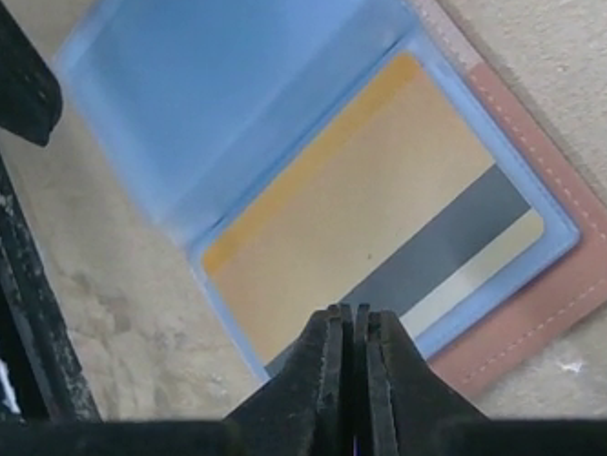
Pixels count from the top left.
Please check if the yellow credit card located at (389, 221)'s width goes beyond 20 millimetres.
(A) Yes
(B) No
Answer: (A) Yes
